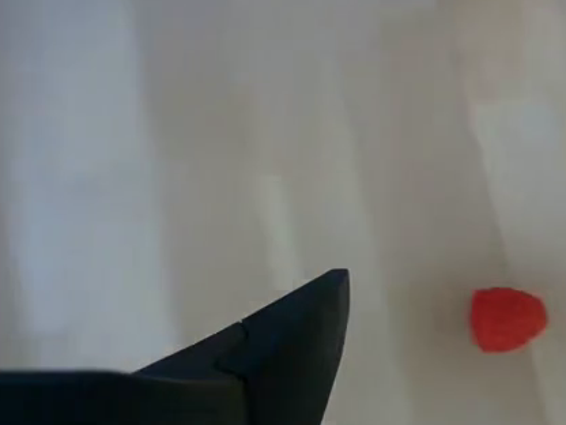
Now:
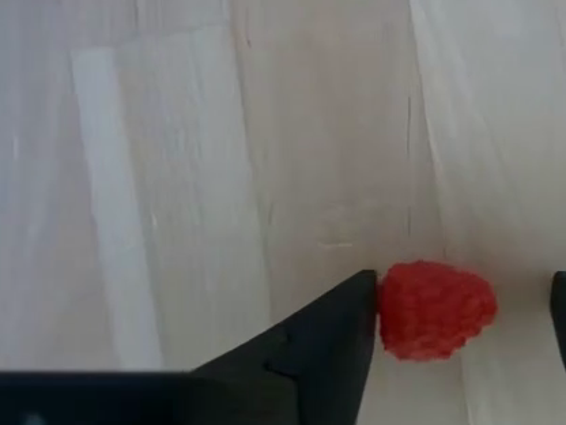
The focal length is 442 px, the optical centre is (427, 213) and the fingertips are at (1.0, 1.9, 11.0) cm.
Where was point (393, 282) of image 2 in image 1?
[481, 299]
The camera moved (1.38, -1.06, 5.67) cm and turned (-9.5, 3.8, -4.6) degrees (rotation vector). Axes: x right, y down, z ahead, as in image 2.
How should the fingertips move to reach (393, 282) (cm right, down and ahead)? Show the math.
Match in image 1: (481, 299)
Lens distortion: small
Corrected for the turn = (481, 299) rotated by (9.5, -3.8, 4.6) degrees = (447, 227)
Parallax in y = 227 − 282 = -55 px
Pixels from centre = 227 − 213 = 14 px
Depth = (focal length × move down − pixels from centre × move ahead) / parallax = (442 × (-1.06) − 14 × 5.67) / (-55) = (-468.52 − 79.38) / (-55) = -547.9 / (-55) = 10.0 cm
Right of the camera = (x − centre x) × depth / focal length = (393 − 427) × 10.0 / 442 = -0.8 cm
Down from the camera = (y − centre y) × depth / focal length = (282 − 213) × 10.0 / 442 = 1.6 cm
Offset = (right, down, depth) − fingertips = (-0.8, 1.6, 10.0) − (1.0, 1.9, 11.0) = (-1.8, -0.3, -1.0) cm
Between the fingers? yes
